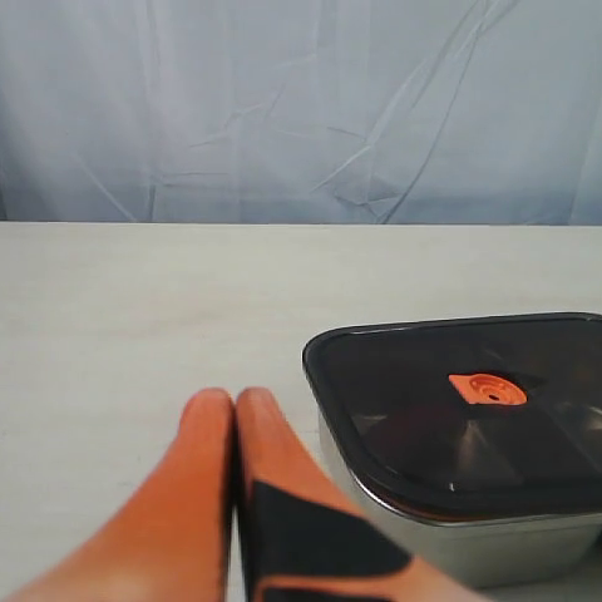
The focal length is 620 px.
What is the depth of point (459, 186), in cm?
73.5
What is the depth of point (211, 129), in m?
0.714
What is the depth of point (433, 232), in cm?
68.0
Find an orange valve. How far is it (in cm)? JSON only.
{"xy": [488, 389], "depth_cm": 31.9}
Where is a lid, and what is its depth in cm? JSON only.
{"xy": [488, 417], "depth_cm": 29.9}
